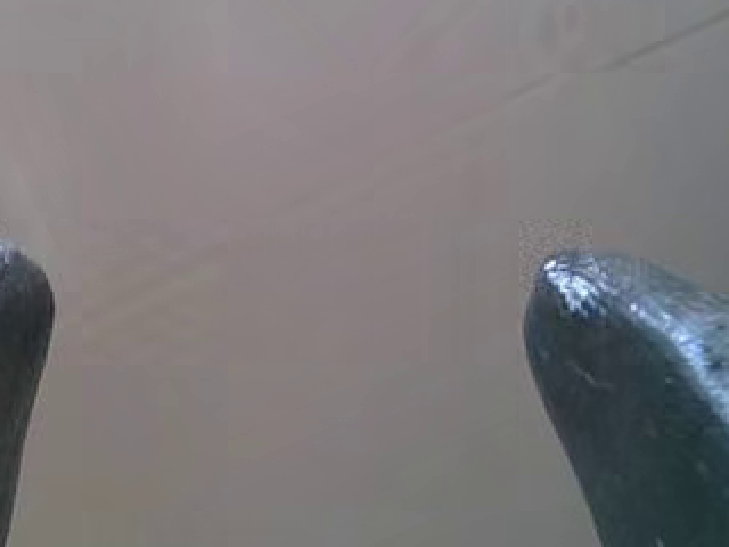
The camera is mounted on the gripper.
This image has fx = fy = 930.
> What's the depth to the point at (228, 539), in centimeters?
36.9
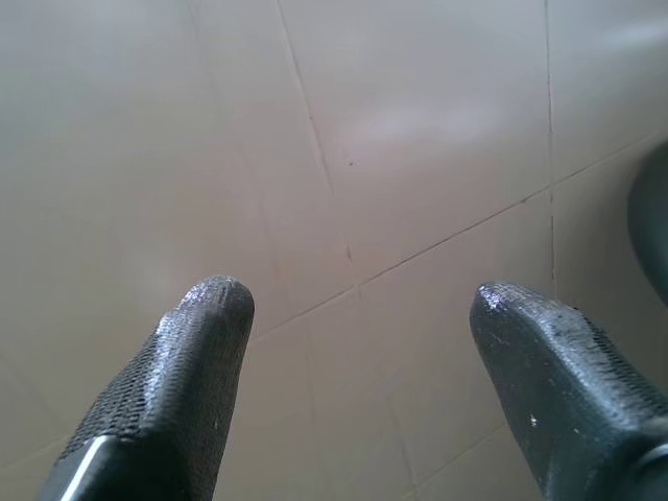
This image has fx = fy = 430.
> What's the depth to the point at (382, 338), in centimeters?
32.5
